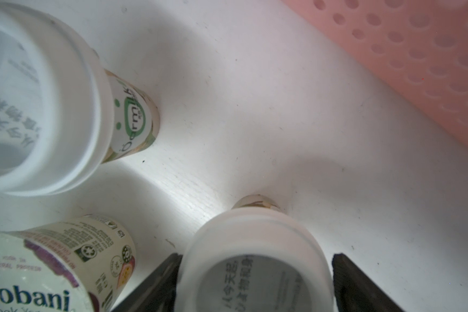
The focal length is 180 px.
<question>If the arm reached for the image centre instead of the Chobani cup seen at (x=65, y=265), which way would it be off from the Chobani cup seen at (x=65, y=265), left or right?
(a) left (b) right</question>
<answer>b</answer>
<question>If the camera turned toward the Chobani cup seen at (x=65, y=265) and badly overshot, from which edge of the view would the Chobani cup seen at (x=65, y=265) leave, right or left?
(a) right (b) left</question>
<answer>a</answer>
